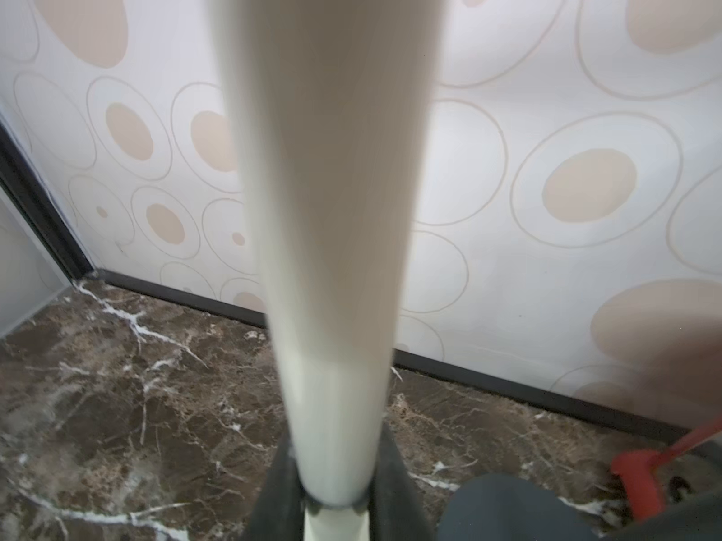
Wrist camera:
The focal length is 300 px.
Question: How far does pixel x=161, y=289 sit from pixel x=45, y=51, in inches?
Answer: 11.4 in.

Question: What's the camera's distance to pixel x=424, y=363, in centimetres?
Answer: 38.6 cm.

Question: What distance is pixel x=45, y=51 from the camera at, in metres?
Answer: 0.281 m.

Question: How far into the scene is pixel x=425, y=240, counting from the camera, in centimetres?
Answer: 31.3 cm.

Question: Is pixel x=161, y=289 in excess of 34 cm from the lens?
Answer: Yes.

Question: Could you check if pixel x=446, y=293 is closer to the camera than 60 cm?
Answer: Yes.

